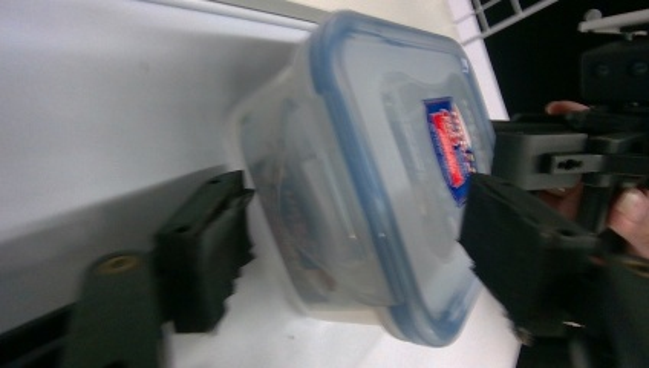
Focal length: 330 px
Of the surface at (117, 295) and the surface at (515, 197), the shallower in depth is the surface at (117, 295).
From the look of it, the surface at (182, 187) is 4 inches from the camera.
The surface at (365, 330) is at a depth of 6 inches.
